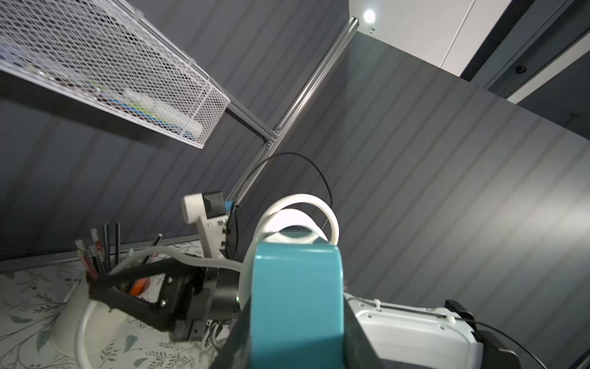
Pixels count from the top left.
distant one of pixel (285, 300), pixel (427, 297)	Pixel (427, 297).
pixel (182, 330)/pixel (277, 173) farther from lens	Pixel (277, 173).
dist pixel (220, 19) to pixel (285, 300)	51 cm.
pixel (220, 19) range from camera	42 cm.
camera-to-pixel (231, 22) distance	44 cm.
